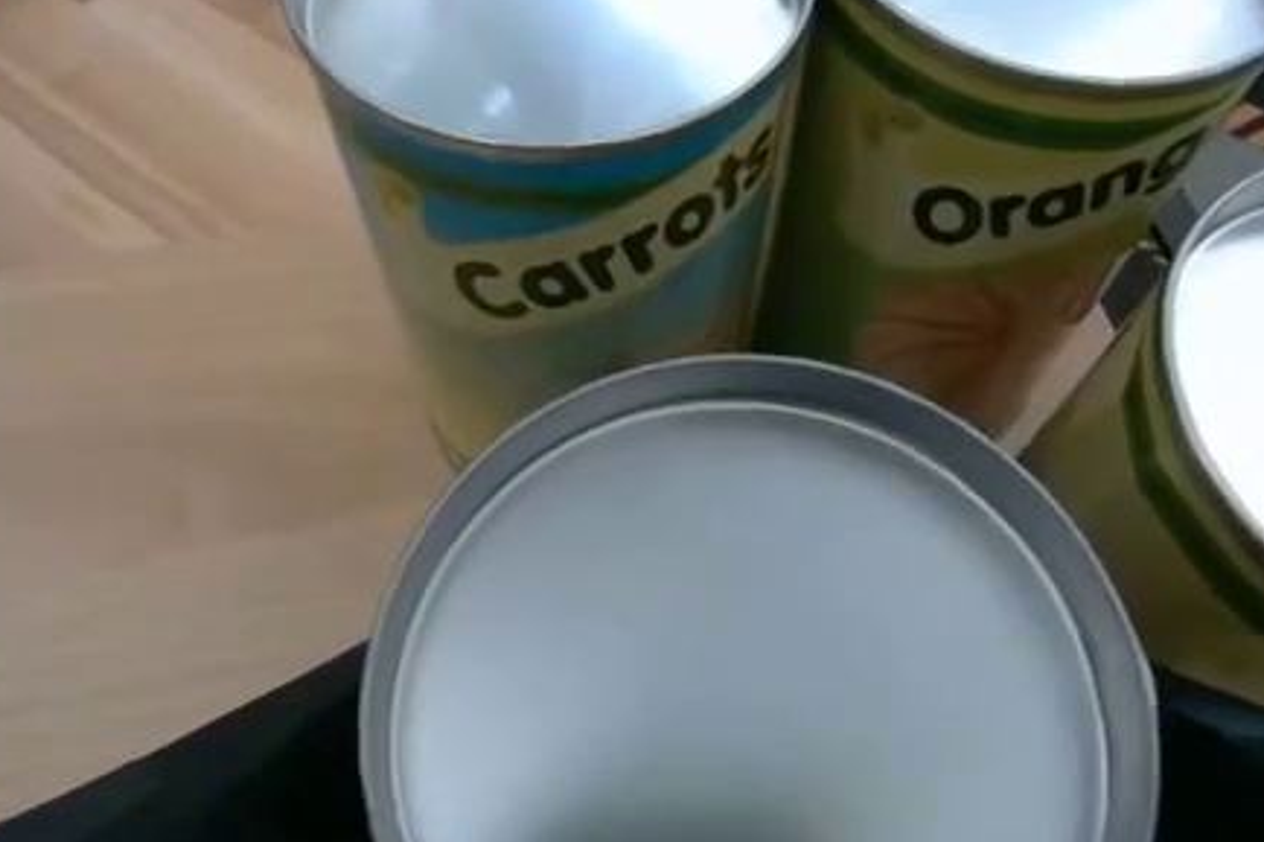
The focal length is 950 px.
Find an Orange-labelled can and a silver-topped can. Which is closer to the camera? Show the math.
Orange-labelled can: at (1052, 158), depth ~ 12.7 cm
Silver-topped can: at (761, 697), depth ~ 8.4 cm
Depths: 8.4 < 12.7
Closer: silver-topped can
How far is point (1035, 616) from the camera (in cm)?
8.8
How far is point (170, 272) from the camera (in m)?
0.219
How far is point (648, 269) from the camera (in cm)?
13.1
